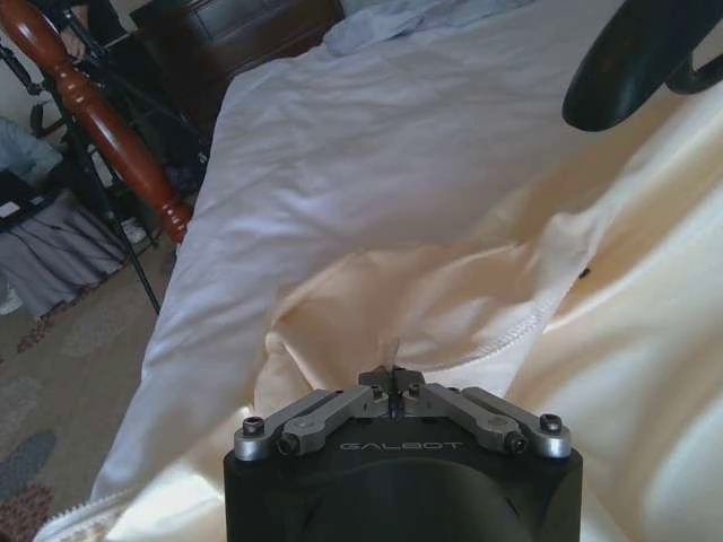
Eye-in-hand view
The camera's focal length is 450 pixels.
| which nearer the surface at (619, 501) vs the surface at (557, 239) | the surface at (619, 501) |
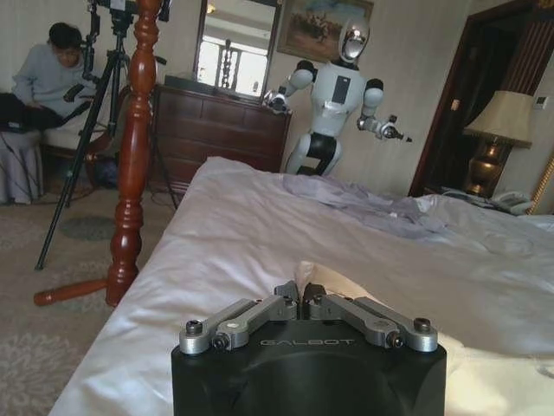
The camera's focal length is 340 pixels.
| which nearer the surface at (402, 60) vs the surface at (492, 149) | the surface at (492, 149) |
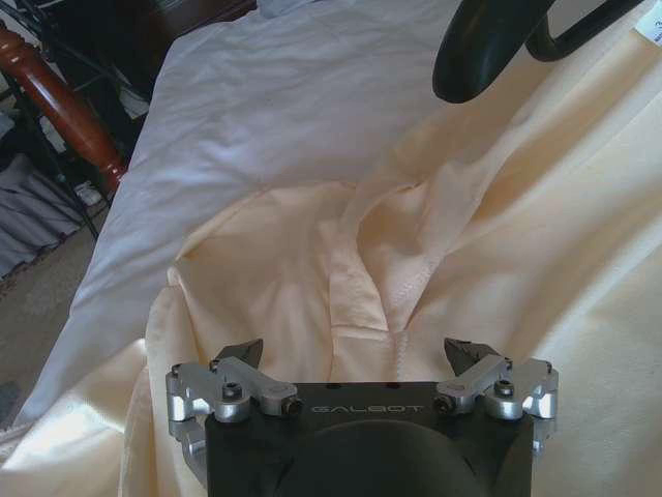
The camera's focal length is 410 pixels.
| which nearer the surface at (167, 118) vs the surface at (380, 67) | the surface at (380, 67) |
